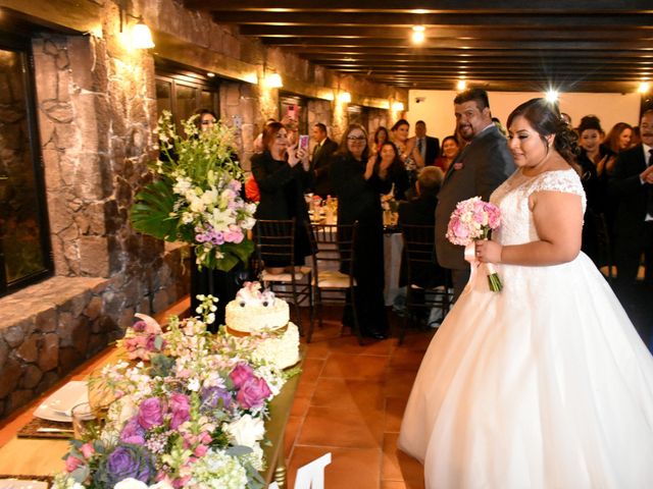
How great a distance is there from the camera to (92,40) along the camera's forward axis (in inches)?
158

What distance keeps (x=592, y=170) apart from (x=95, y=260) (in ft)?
13.0

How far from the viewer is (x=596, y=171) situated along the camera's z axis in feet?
17.1

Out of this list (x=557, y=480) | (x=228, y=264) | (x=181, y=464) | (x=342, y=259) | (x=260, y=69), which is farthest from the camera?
(x=260, y=69)

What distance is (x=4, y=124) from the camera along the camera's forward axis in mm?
3783

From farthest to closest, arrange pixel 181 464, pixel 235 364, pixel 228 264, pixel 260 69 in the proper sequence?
pixel 260 69
pixel 228 264
pixel 235 364
pixel 181 464

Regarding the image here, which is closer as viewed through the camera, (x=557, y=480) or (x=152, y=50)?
(x=557, y=480)

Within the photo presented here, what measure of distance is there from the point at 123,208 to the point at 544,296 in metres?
3.18

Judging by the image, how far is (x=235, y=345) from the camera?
180 cm

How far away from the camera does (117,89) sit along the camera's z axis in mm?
4406

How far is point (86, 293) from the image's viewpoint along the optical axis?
411 cm

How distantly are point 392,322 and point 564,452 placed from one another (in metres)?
3.01

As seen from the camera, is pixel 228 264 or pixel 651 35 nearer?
pixel 228 264

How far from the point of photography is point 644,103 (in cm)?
1600

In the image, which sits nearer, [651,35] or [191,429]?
[191,429]

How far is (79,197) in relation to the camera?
13.8 ft

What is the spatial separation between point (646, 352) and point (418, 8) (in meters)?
3.90

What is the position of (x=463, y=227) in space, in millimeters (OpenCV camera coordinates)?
(575, -71, 2574)

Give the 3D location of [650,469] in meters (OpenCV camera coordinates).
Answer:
(1.23, 0.86, 2.34)

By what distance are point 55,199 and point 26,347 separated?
1139 mm

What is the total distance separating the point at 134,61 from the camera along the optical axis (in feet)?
15.2

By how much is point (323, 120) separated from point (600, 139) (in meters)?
6.02

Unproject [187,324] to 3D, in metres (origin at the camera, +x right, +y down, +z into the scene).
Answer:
(-0.43, 0.25, 1.89)
